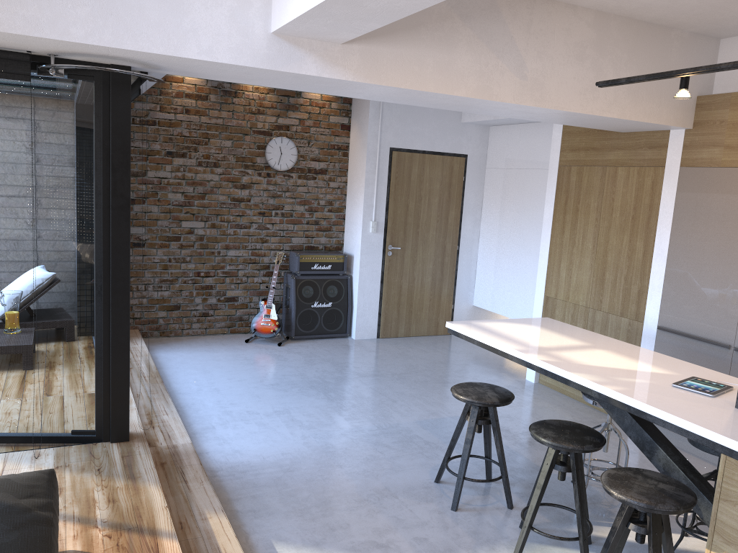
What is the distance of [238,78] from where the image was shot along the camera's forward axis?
11.4ft

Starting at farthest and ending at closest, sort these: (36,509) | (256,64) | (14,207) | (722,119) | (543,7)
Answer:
(722,119) > (543,7) > (14,207) > (256,64) > (36,509)

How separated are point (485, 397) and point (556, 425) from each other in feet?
1.48

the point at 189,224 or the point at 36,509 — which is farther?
the point at 189,224

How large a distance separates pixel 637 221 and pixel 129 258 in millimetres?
3633

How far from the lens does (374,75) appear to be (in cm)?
335

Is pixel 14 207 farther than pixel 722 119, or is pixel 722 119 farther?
pixel 722 119

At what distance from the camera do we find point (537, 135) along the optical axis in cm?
667

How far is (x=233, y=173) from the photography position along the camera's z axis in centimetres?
669

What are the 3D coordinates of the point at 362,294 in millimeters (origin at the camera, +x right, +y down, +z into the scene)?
(-76, 86, 7065)

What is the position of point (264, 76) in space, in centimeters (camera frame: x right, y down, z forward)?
(-55, -110, 335)

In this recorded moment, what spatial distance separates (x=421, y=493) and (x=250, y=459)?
1079 millimetres

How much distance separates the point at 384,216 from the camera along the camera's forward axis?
276 inches

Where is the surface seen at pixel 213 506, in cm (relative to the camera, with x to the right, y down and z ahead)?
(-77, 110, 318)

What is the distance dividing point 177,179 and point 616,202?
4158 mm

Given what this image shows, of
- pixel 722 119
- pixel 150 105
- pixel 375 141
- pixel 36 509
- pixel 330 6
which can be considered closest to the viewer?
pixel 36 509

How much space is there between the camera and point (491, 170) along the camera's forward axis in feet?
24.2

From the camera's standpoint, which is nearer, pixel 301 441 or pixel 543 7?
pixel 543 7

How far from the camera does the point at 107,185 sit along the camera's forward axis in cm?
338

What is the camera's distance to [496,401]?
11.3 ft

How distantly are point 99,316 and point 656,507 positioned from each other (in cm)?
286

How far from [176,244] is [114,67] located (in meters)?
3.44

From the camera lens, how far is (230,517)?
10.8 ft
